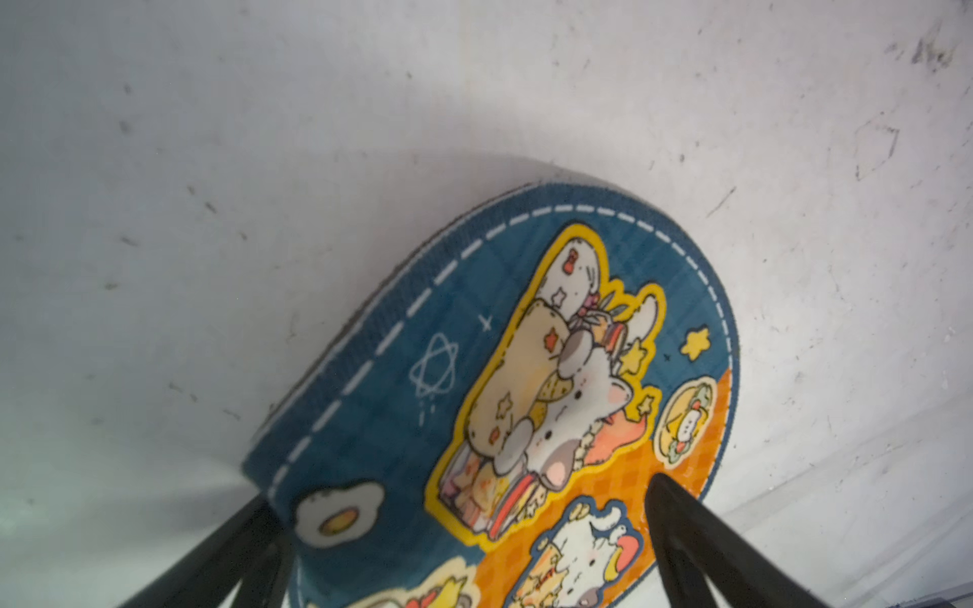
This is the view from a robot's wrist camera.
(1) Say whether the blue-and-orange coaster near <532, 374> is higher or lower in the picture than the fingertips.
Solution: Higher.
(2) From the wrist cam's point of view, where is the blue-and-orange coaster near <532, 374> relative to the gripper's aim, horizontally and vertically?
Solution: Right: 0.6 inches / up: 1.0 inches.
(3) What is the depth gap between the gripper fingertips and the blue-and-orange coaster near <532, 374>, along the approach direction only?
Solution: About 0.7 inches.
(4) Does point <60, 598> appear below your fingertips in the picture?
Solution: Yes.
